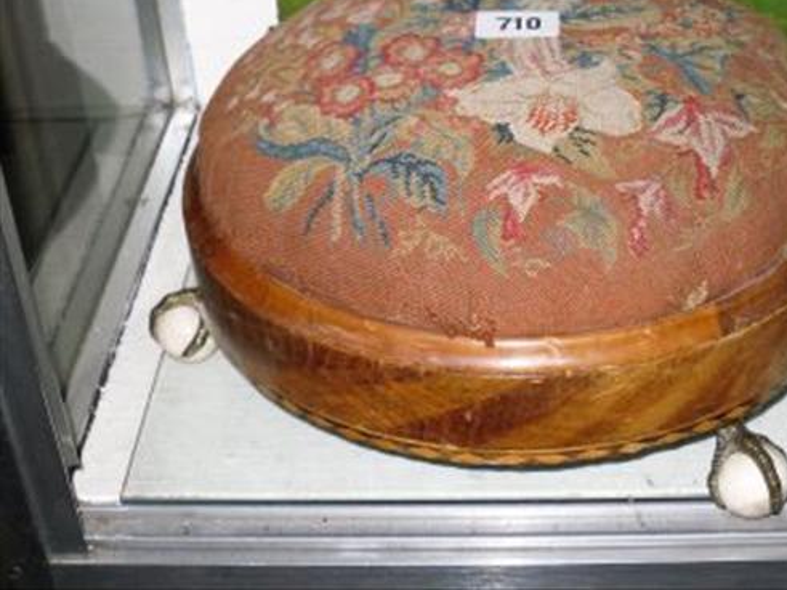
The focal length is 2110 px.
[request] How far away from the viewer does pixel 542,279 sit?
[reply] 97 cm
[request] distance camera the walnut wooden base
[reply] 97 cm
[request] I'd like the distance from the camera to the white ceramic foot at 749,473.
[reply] 105 cm
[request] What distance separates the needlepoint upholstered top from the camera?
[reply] 98 cm
